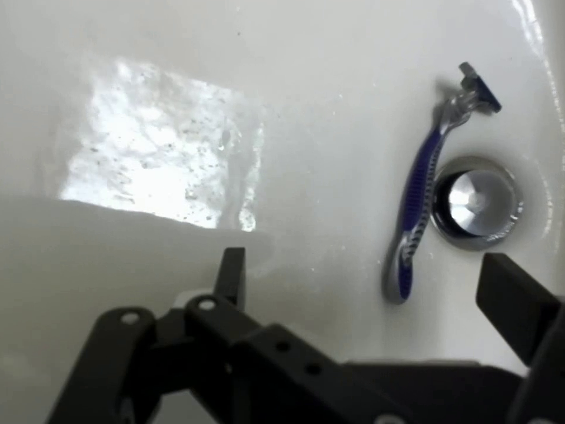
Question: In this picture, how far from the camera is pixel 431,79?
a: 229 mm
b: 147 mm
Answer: a: 229 mm

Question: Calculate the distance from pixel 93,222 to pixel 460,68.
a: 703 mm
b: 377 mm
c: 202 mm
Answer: c: 202 mm

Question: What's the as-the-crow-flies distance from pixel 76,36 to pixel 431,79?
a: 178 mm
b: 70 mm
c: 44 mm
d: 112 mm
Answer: a: 178 mm

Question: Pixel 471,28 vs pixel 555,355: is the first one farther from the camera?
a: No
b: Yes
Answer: b: Yes

